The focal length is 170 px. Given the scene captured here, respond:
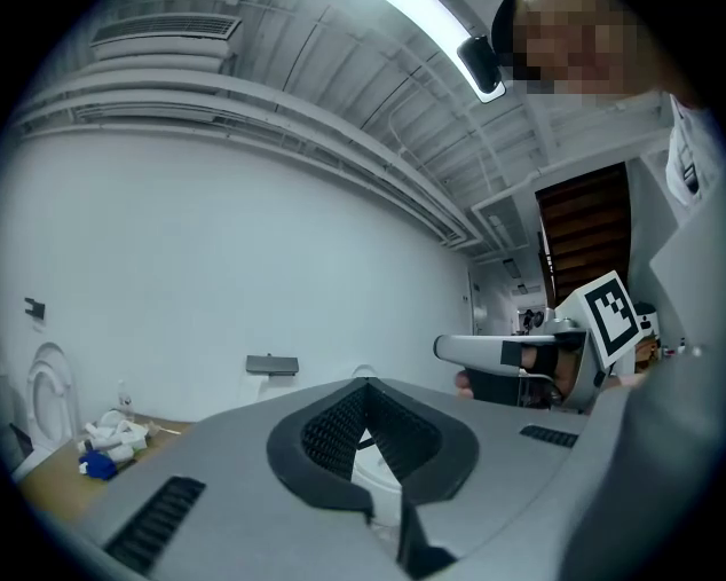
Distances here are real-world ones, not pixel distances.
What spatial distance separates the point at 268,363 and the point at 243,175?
4.204ft

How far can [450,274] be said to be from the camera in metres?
2.323

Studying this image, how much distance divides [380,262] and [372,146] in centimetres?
96.7

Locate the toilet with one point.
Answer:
[371, 470]

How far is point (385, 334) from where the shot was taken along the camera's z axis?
55.86 inches

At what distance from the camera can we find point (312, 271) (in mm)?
1162

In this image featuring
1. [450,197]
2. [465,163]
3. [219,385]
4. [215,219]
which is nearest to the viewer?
[219,385]

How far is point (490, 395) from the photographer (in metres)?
0.122

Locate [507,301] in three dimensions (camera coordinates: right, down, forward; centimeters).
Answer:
(427.8, 33.3, 423.1)

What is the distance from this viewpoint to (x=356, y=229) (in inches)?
57.85

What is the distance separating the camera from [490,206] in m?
1.819

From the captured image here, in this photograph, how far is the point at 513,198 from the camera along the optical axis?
5.006ft

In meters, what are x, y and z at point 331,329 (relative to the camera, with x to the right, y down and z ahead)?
(-0.216, 0.268, 1.160)

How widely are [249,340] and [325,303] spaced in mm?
539

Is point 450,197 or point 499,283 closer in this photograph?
point 450,197

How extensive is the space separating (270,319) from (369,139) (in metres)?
1.414

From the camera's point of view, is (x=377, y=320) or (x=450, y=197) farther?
(x=450, y=197)

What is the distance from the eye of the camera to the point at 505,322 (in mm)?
3958
